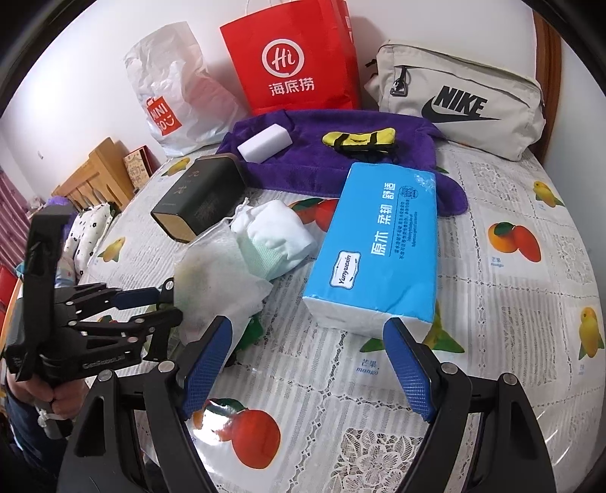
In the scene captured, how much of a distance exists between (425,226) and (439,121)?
28.7 cm

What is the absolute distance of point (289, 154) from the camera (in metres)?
0.349

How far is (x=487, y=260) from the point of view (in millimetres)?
188

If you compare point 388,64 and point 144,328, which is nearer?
point 144,328

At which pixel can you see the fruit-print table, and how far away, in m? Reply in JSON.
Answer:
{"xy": [492, 341], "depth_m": 0.145}

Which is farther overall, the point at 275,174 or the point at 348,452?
the point at 275,174

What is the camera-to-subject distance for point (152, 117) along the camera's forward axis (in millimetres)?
379

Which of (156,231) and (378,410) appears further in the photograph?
(156,231)

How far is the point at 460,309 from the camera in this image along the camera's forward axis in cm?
17.0

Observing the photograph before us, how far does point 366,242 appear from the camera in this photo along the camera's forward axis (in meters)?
0.160

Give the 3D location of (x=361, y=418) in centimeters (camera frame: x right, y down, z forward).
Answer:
(4.0, 11.9, 14.0)

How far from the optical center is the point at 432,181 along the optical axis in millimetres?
187

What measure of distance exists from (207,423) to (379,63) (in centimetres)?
57.6

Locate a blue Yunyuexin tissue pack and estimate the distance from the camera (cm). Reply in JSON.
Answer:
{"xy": [379, 247], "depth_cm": 15.5}

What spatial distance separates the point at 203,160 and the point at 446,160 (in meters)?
0.363

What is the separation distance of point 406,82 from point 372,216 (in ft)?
1.057

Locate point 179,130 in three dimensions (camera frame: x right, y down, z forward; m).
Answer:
(-0.283, -0.281, 0.400)

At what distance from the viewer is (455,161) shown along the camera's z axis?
28.5cm

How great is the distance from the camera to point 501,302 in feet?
0.527
